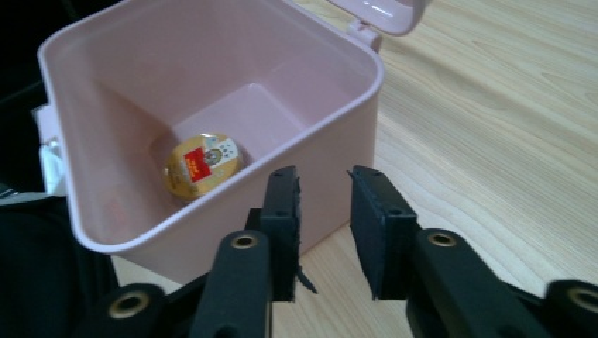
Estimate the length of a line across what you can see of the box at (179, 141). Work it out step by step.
True size ≈ 18.0 cm
Edge pixels: (43, 141), (373, 141)
Size in pixels = 373 - 43 = 330 px
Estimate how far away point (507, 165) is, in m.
0.244
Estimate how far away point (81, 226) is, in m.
0.124
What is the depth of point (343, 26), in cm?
39.1
